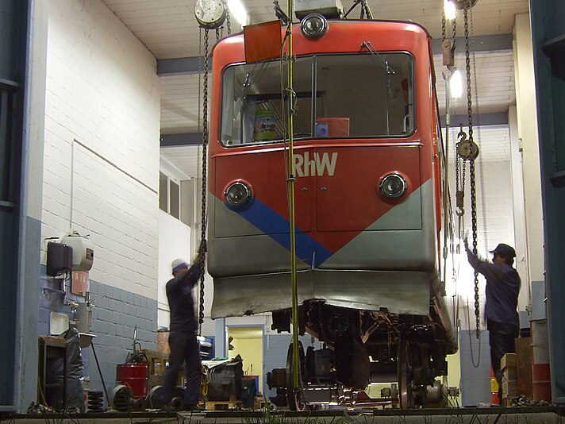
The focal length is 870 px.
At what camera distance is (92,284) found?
13.4 metres

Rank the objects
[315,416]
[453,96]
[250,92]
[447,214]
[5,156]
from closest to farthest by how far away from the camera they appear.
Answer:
[315,416], [5,156], [250,92], [447,214], [453,96]

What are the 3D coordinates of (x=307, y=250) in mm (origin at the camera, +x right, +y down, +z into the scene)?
(204, 314, 7127)

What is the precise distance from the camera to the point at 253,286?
23.6 feet

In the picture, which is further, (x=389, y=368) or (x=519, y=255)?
(x=519, y=255)

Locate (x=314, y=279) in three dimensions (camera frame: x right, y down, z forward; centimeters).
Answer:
(26, 54, 700)

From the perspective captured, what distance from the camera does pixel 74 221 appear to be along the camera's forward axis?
12917 millimetres

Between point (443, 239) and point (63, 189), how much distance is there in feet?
21.1

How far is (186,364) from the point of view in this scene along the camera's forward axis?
8.75m

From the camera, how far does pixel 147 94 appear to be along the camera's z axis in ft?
55.1

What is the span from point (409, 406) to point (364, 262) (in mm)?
1969

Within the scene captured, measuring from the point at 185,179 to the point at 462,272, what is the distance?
8.43 meters

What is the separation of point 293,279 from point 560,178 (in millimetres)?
1884

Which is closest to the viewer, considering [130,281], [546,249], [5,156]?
[546,249]

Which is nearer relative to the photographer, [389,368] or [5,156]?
[5,156]

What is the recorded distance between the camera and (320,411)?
486 cm

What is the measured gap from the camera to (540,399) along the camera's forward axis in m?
6.23

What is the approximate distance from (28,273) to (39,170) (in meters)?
0.99

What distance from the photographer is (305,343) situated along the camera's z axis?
2067 centimetres

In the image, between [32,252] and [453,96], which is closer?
[32,252]

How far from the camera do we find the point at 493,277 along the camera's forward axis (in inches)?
360

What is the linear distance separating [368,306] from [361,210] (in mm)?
829

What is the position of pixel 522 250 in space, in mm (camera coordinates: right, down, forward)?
(5341, 856, 19380)
